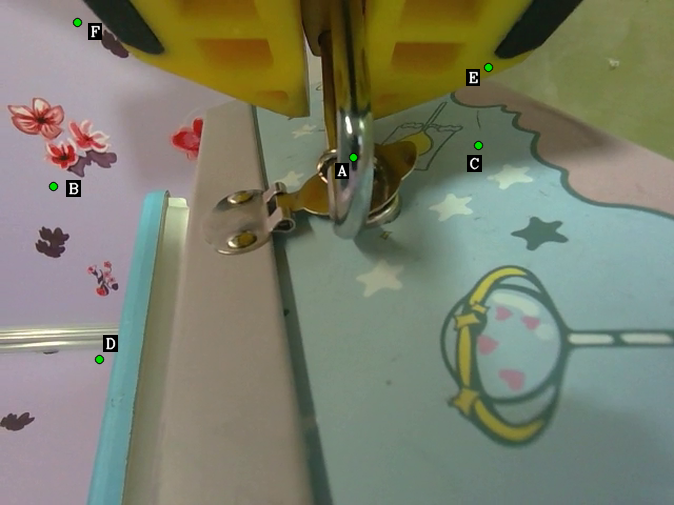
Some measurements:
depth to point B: 0.647 m
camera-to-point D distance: 0.735 m
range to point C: 0.091 m
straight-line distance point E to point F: 0.682 m
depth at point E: 0.067 m
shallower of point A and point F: Point A
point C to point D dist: 0.818 m
